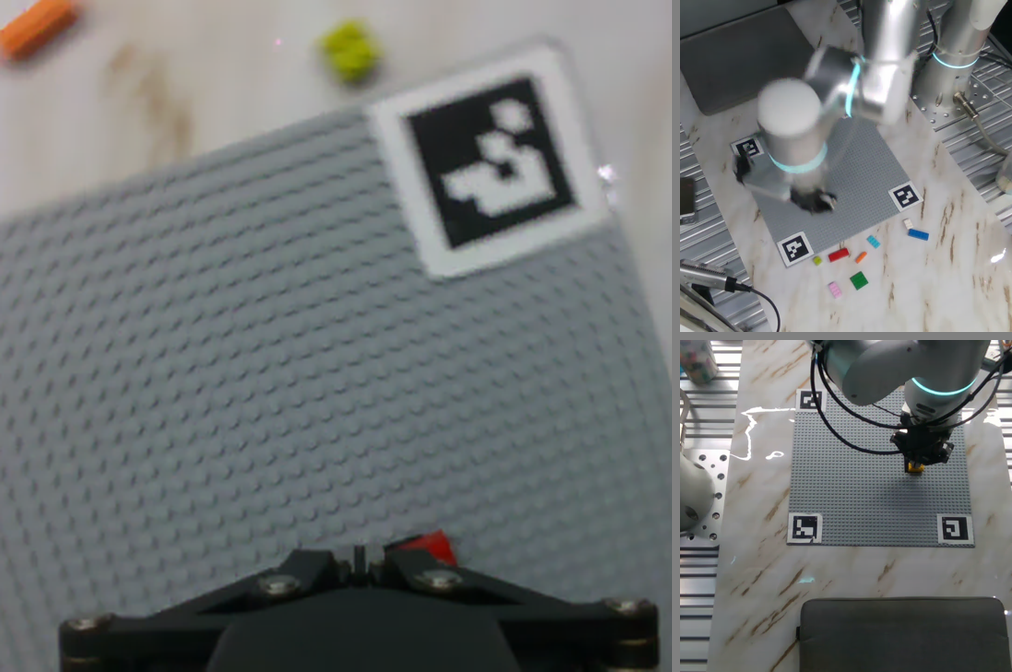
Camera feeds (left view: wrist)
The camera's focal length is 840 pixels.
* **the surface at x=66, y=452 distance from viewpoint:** 29.3 cm
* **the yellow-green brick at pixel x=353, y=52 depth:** 28.6 cm
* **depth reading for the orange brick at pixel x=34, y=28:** 28.4 cm
